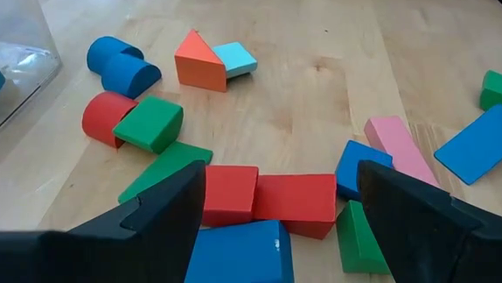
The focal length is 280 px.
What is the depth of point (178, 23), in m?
0.305
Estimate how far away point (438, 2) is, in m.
0.381
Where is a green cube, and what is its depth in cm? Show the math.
Location: (149, 128)
Edges: (128, 113), (177, 134)
Apparent size = sqrt((177 - 128)^2 + (134 - 113)^2) = 53 px
Physical size ≈ 3.5 cm
Depth = focal length * physical size / apparent size = 280 * 3.5 / 53 = 18.5 cm
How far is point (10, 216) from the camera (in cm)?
16.0
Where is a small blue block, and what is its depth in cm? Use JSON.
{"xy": [238, 60], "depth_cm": 23.9}
